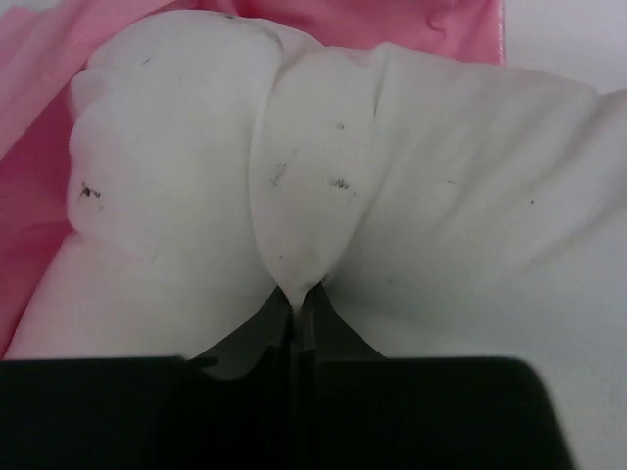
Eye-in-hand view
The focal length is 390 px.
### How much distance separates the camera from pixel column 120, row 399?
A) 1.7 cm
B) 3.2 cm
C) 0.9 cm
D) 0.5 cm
B)

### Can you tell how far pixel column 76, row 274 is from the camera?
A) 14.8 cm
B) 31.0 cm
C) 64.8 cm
A)

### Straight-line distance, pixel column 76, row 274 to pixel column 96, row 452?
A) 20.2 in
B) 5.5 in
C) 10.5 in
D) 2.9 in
B)

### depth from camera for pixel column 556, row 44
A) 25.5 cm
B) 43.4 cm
A)

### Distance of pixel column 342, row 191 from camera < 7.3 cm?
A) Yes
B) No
B)

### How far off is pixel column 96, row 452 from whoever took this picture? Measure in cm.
2.9 cm.

